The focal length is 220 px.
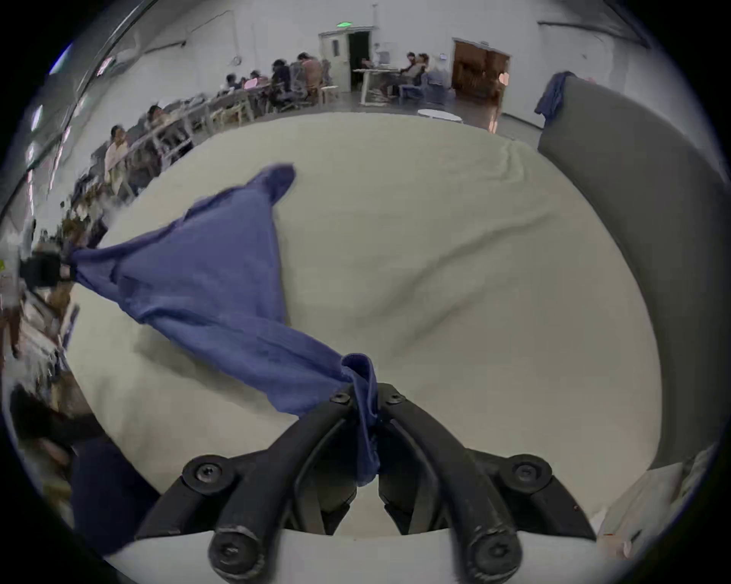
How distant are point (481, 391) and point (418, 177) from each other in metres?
0.45

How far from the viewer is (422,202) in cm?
39.0

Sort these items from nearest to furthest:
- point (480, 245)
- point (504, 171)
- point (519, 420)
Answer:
point (519, 420)
point (480, 245)
point (504, 171)

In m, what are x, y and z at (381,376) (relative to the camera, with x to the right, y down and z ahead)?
(0.018, 0.093, 0.225)

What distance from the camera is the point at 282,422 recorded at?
19.5 cm

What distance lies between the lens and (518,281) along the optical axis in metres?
0.29

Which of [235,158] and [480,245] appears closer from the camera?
[480,245]

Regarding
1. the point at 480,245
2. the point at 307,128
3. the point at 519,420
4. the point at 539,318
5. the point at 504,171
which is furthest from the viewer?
the point at 307,128

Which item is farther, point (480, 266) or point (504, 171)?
point (504, 171)

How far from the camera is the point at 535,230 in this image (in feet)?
1.17

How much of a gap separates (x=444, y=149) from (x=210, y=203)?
2.208 feet

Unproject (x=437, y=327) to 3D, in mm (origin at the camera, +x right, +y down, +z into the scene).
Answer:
(88, 43, 255)

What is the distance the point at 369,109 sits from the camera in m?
2.92

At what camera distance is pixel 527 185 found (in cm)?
47.1

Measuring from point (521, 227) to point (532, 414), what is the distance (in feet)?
1.15

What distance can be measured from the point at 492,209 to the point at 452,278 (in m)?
0.23

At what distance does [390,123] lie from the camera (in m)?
0.74

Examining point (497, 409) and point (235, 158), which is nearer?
point (497, 409)

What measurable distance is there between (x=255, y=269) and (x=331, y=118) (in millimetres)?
954

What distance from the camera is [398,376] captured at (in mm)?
224

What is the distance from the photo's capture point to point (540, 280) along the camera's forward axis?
0.29 meters

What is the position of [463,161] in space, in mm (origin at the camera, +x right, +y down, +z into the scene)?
(289, -385, 518)

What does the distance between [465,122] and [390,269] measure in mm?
4294
